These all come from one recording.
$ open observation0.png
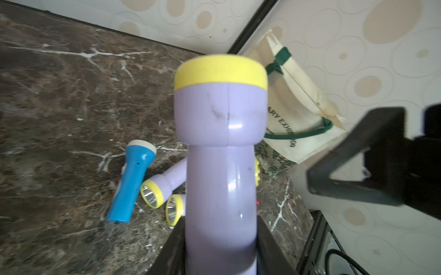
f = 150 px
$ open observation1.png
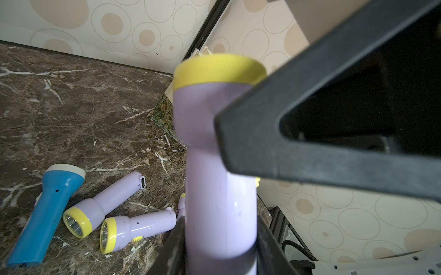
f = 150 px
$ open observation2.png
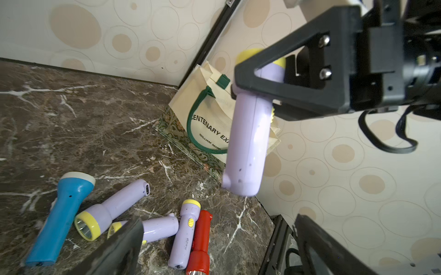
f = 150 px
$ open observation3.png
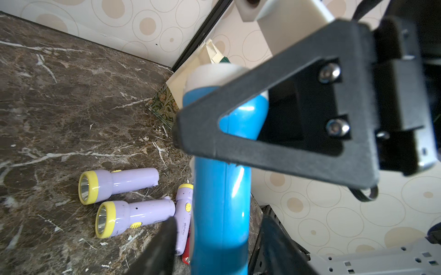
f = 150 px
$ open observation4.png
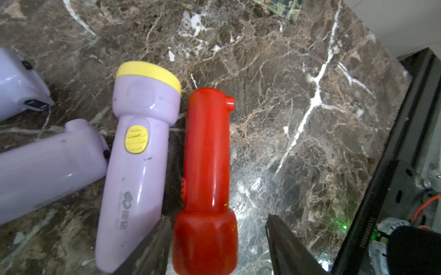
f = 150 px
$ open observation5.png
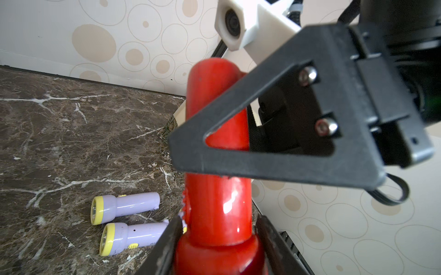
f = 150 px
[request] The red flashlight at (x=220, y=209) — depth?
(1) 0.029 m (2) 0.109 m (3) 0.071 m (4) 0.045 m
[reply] 3
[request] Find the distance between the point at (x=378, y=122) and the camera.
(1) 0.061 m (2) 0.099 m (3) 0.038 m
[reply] 1
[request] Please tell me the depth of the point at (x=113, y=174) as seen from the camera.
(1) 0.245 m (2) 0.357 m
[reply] 2
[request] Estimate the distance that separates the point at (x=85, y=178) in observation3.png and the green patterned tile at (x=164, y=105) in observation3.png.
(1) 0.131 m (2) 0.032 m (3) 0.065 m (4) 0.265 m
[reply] 4
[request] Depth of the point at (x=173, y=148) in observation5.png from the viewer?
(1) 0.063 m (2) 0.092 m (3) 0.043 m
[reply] 1
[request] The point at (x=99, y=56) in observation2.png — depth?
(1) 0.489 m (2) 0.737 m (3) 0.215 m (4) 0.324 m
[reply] 1
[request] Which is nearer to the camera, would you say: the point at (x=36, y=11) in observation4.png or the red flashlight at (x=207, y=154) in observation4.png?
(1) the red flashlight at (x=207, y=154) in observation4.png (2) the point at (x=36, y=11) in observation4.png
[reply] 1
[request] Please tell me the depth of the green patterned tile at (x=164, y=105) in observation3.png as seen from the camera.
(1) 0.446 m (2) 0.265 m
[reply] 1
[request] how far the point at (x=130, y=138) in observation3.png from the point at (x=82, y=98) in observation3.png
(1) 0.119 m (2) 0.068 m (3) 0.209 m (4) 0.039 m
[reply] 1
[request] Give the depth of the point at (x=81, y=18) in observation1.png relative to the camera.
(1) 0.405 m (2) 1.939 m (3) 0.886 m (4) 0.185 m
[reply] 1
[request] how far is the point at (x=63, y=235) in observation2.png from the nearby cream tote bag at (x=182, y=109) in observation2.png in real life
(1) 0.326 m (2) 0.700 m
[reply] 1
